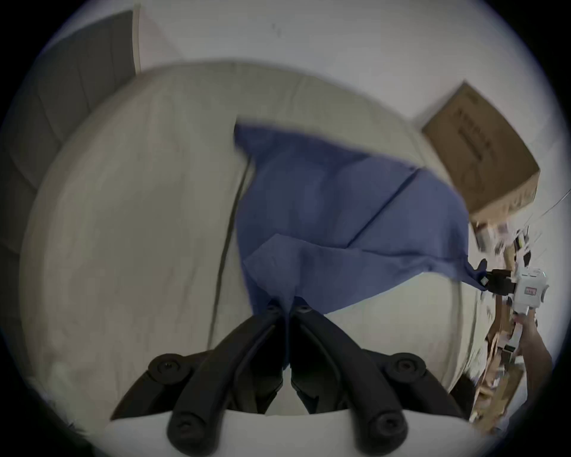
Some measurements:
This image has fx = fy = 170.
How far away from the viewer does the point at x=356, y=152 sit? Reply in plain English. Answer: Somewhere near 273mm.
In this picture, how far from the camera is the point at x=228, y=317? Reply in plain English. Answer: Approximately 137mm.
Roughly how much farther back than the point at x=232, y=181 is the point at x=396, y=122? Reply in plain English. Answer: Approximately 298mm.
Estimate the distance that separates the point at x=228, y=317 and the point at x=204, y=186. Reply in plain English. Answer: Estimated: 145mm.
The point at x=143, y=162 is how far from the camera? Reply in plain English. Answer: The camera is 170mm from the point at x=143, y=162.
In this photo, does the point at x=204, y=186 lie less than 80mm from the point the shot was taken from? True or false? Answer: False.
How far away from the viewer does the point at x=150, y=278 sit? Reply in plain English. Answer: It's about 128mm away.
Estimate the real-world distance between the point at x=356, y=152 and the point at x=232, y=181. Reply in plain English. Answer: Around 226mm.
